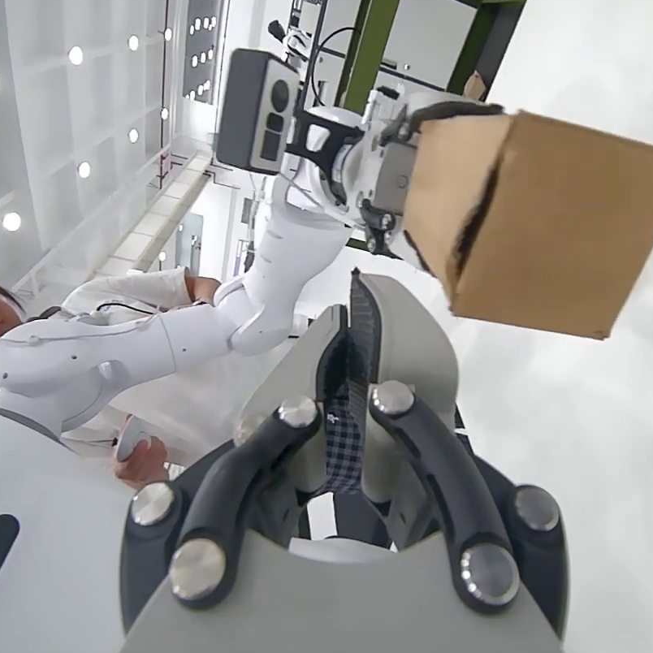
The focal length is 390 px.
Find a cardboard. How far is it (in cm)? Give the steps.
Position in the image: (536, 222)
Endpoints: (516, 325), (561, 122)
Apparent span = √((561 - 516)² + (325 - 122)²) = 208 px
Physical span ≈ 8.1 cm
Distance from the camera = focal length · physical span / apparent span = 390 · 8.1 / 208 = 15.2 cm
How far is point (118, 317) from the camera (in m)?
0.722
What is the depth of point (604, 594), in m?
0.260
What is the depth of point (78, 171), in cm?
473.4
